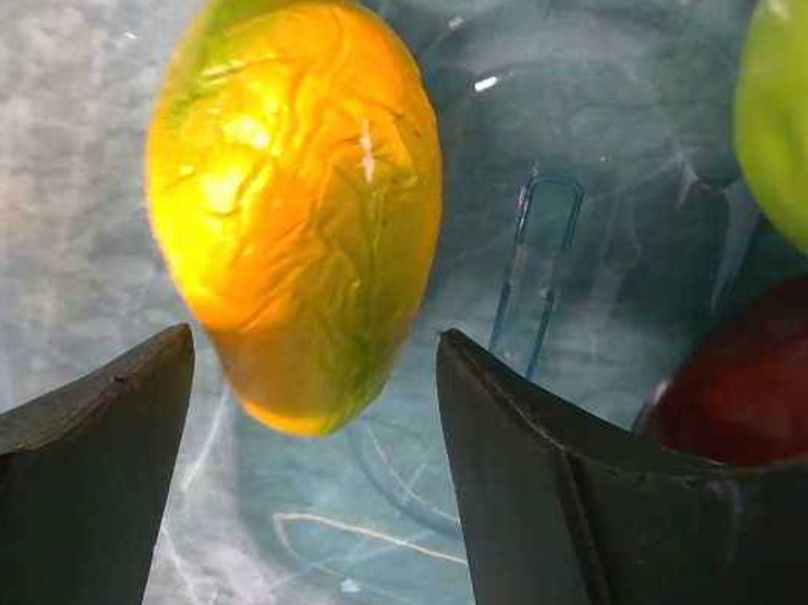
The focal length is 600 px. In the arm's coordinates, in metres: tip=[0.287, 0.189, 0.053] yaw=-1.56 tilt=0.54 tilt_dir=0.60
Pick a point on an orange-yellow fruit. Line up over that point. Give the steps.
Orange-yellow fruit: pixel (294, 165)
Spot straight below the gripper: (310, 342)
Error right in the picture ≈ 0.006 m (measured in the arm's xy plane; from this camera angle, the point appears left of the landing spot)
Error up in the picture ≈ 0.051 m
Picture right, in the arm's axes = (cos(yaw), sin(yaw)) = (cos(-1.56), sin(-1.56)) = (0.011, -1.000)
Picture up, in the arm's axes = (-sin(yaw), cos(yaw)) = (1.000, 0.011)
Move = error right · picture right + error up · picture up = 0.006 · (0.011, -1.000) + 0.051 · (1.000, 0.011) = (0.051, -0.005) m
Target = tip + move = (0.287, 0.189) + (0.051, -0.005) = (0.338, 0.184) m
Distance to move = √(0.051² + (-0.005)²) = 0.051 m
Lined up before moving (within 0.02 m)? 0.051 ≥ 0.02, so no
